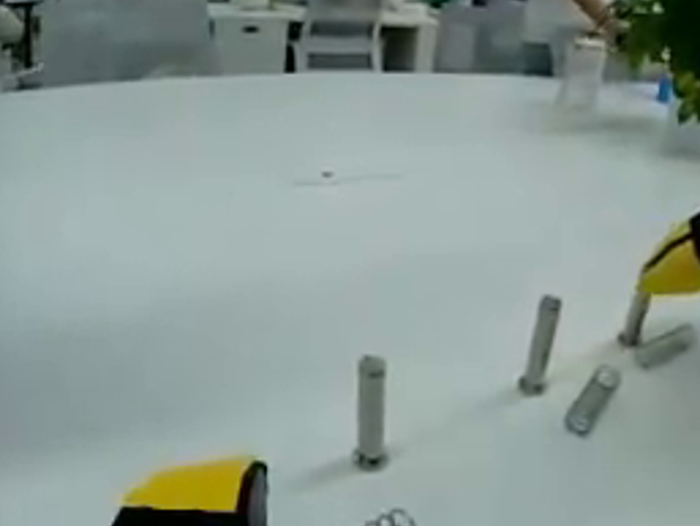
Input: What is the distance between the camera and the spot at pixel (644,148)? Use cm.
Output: Approximately 83.3 cm.
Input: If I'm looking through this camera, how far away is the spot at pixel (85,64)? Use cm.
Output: It's 114.6 cm away.
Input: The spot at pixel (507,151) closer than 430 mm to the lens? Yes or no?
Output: No.
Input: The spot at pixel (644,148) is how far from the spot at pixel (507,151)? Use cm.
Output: Just about 27.3 cm.
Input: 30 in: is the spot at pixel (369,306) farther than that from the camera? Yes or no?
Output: No.
